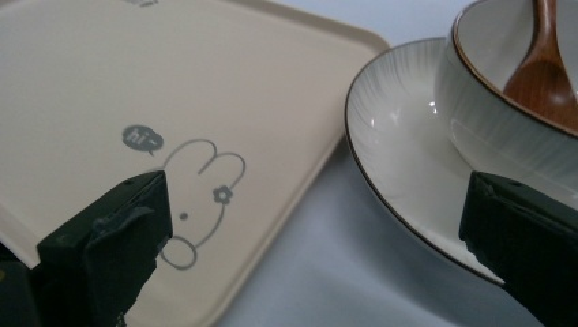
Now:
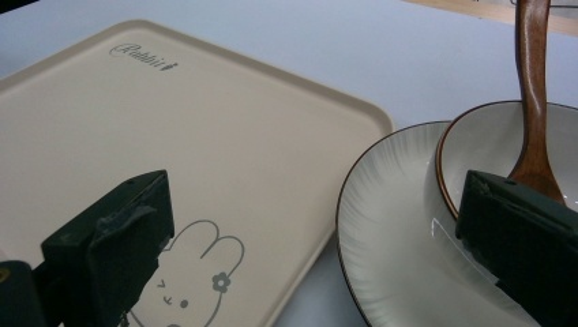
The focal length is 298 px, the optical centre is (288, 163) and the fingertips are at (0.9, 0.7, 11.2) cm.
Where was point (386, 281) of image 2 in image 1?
[399, 182]
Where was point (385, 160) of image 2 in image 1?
[387, 75]
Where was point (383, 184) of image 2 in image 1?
[386, 100]
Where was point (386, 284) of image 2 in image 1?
[399, 184]
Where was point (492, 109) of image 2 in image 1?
[498, 1]
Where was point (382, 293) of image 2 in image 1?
[396, 191]
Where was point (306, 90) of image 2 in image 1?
[295, 22]
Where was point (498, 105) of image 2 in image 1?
out of view
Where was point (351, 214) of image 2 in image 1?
[359, 124]
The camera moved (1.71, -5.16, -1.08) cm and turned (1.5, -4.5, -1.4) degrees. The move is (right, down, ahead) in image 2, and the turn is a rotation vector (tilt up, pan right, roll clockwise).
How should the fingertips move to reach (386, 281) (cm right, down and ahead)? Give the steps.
Match in image 1: (399, 182)
Lens distortion: small
Corrected for the turn = (399, 182) rotated by (-1.5, 4.5, 1.4) degrees = (426, 194)
Disparity in y = 194 - 281 = -87 px
Pixels from centre = 194 - 163 = 31 px
Depth = (focal length * move down - pixels from centre * move ahead) / disparity = (298 * (-5.16) - 31 * (-1.08)) / (-87) = (-1537.68 - (-33.48)) / (-87) = -1504.2 / (-87) = 17.3 cm
Right of the camera = (x - centre x) * depth / focal length = (386 - 288) * 17.3 / 298 = 5.7 cm
Down from the camera = (y - centre y) * depth / focal length = (281 - 163) * 17.3 / 298 = 6.9 cm
Offset = (right, down, depth) - fingertips = (5.7, 6.9, 17.3) - (0.9, 0.7, 11.2) = (4.8, 6.2, 6.1) cm
Between the fingers? no
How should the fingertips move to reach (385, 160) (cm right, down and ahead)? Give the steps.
Match in image 1: (387, 75)
Lens distortion: small
Corrected for the turn = (387, 75) rotated by (-1.5, 4.5, 1.4) degrees = (415, 84)
Disparity in y = 84 - 160 = -76 px
Pixels from centre = 84 - 163 = -79 px
Depth = (focal length * move down - pixels from centre * move ahead) / disparity = (298 * (-5.16) - (-79) * (-1.08)) / (-76) = (-1537.68 - 85.32) / (-76) = -1623 / (-76) = 21.4 cm
Right of the camera = (x - centre x) * depth / focal length = (385 - 288) * 21.4 / 298 = 7.0 cm
Down from the camera = (y - centre y) * depth / focal length = (160 - 163) * 21.4 / 298 = -0.2 cm
Offset = (right, down, depth) - fingertips = (7.0, -0.2, 21.4) - (0.9, 0.7, 11.2) = (6.1, -0.9, 10.2) cm
Between the fingers? no
